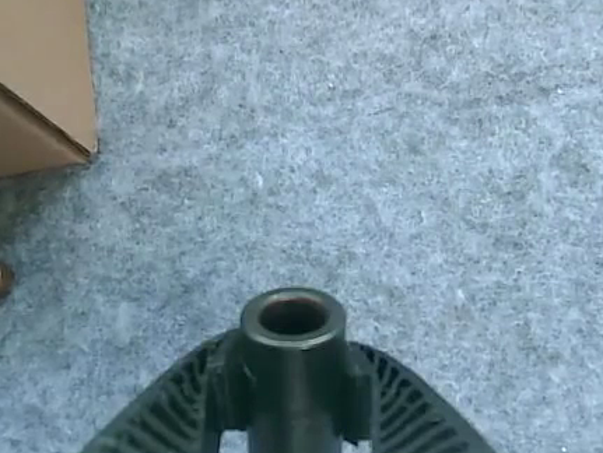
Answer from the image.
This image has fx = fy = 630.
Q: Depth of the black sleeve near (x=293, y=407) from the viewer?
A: 113 millimeters
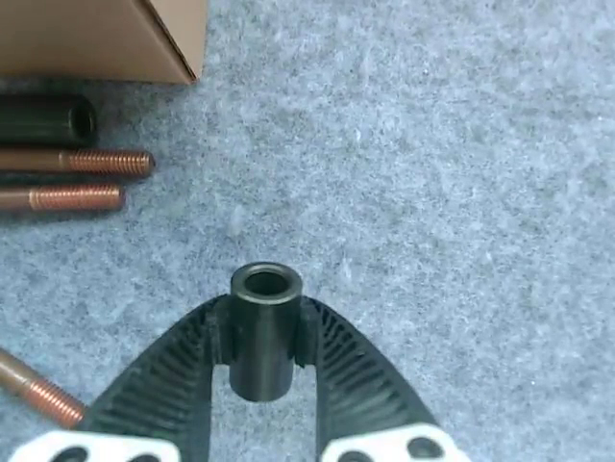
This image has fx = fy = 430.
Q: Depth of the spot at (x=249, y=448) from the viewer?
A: 157 millimeters
